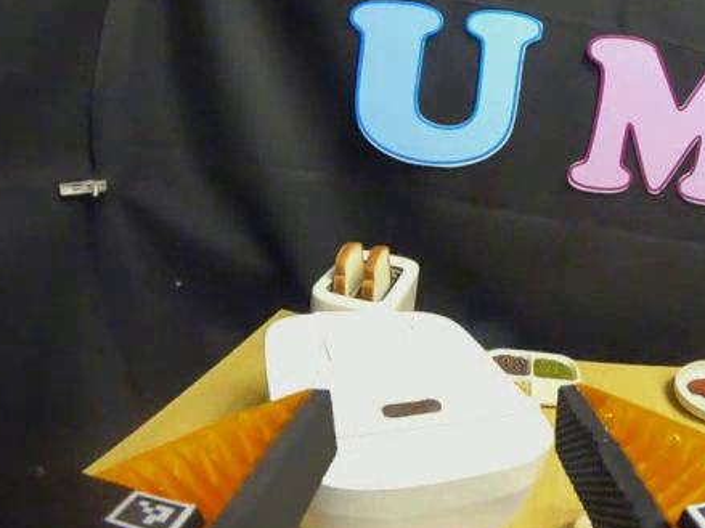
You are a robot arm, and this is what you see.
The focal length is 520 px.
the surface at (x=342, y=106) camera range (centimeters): 86.4
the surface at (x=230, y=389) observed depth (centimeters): 73.4
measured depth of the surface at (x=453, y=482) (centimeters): 36.4
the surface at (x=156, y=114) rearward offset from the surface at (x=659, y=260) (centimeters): 12.8
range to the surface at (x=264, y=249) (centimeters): 100.9
